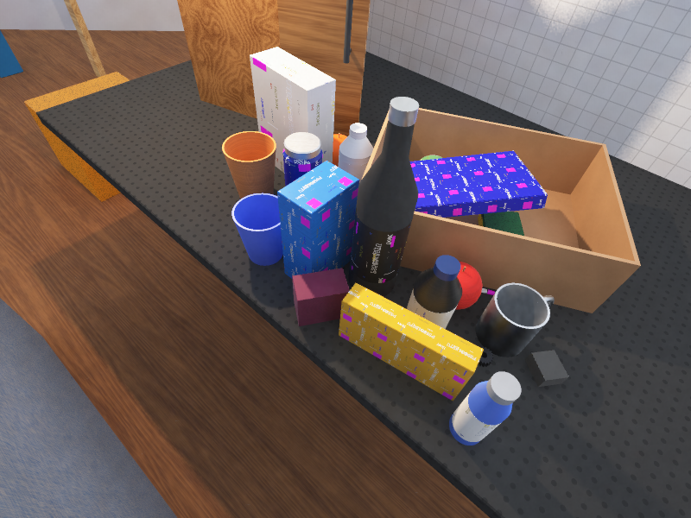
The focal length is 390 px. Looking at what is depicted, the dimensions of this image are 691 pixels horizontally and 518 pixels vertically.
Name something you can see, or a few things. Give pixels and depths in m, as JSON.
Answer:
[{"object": "bottle", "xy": [385, 205], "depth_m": 0.465}, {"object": "block", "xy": [319, 295], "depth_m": 0.526}, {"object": "box", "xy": [318, 219], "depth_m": 0.497}, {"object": "cup", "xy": [251, 171], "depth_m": 0.654}]

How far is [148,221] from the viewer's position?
1.56 meters

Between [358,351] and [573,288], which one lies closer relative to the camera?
[358,351]

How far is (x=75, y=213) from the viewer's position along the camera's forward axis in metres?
1.56

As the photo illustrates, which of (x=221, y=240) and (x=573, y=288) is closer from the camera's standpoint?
(x=573, y=288)

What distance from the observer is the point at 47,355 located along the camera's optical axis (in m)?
1.04

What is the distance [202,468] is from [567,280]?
96.8cm

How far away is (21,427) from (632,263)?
801mm

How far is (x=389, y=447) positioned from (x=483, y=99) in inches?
38.22

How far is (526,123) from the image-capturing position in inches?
38.42

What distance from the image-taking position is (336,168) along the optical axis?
0.54 meters

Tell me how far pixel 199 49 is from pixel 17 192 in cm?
130.4

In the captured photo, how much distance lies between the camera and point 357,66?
2.468 ft

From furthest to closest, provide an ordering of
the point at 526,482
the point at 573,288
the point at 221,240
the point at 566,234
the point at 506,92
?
the point at 506,92
the point at 566,234
the point at 221,240
the point at 573,288
the point at 526,482

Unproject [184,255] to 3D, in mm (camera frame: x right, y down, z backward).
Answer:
(-600, -11, -1456)

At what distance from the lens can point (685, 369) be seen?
1.849ft

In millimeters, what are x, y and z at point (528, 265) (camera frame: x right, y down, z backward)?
(270, 10, -578)

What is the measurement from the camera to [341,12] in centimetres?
68.8
